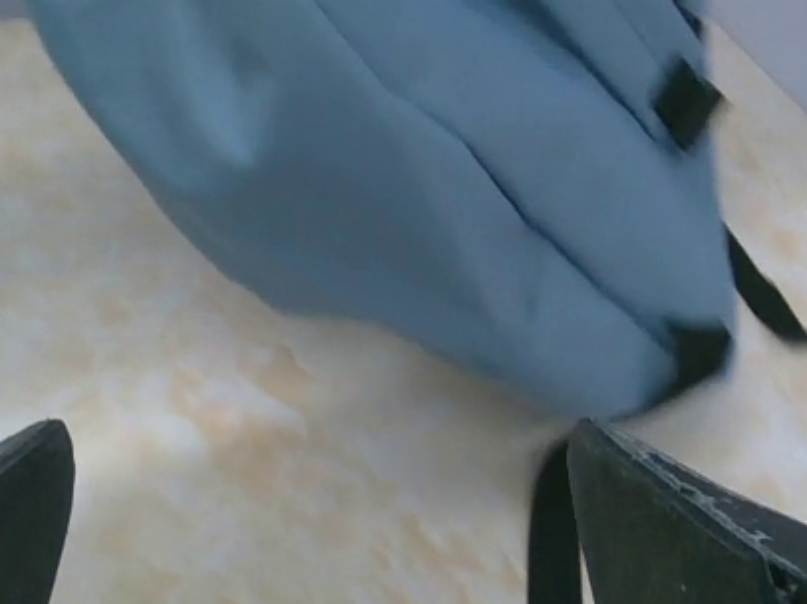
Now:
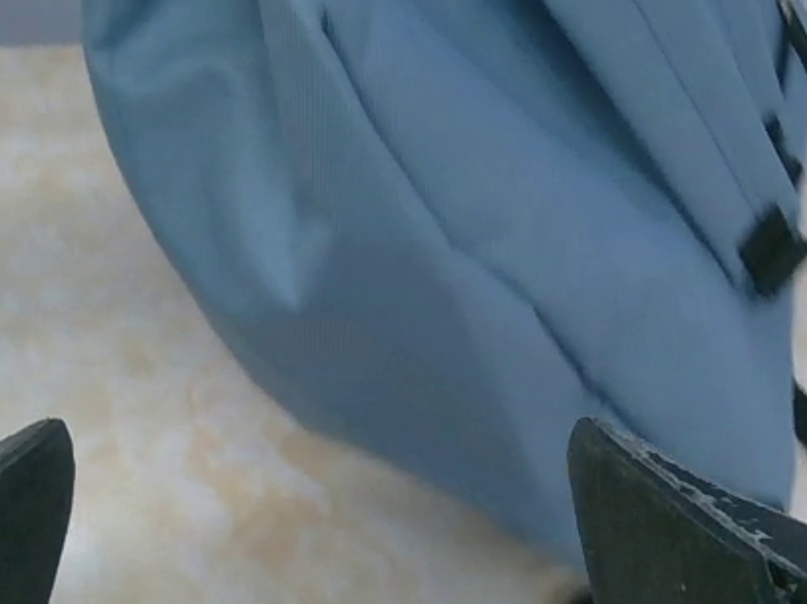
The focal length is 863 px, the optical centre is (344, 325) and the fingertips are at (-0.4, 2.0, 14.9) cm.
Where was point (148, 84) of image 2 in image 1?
out of view
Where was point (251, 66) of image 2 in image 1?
out of view
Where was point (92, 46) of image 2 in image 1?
out of view
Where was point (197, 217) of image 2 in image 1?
[144, 108]
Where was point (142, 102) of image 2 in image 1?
[74, 7]
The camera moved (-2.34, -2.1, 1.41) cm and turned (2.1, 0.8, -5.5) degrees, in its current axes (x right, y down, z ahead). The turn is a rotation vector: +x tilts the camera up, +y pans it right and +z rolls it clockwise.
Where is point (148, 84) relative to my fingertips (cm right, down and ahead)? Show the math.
Same point in image 1: out of view, so can't triangulate
Estimated depth ≈ 21.9 cm
Right of the camera = (x − centre x) × depth ÷ focal length = (148 − 344) × 21.9 ÷ 863 = -5.0 cm
Down from the camera = (y − centre y) × depth ÷ focal length = (84 − 325) × 21.9 ÷ 863 = -6.1 cm
Offset = (right, down, depth) − fingertips = (-5.0, -6.1, 21.9) − (-0.4, 2.0, 14.9) = (-4.6, -8.1, 7.0) cm
Would closing now pinch that exact spot? no
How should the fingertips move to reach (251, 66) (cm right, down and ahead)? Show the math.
Same point in image 1: out of view, so can't triangulate
Estimated depth ≈ 21.0 cm
Right of the camera = (x − centre x) × depth ÷ focal length = (251 − 344) × 21.0 ÷ 863 = -2.3 cm
Down from the camera = (y − centre y) × depth ÷ focal length = (66 − 325) × 21.0 ÷ 863 = -6.3 cm
Offset = (right, down, depth) − fingertips = (-2.3, -6.3, 21.0) − (-0.4, 2.0, 14.9) = (-1.9, -8.3, 6.1) cm
Would closing now pinch that exact spot? no
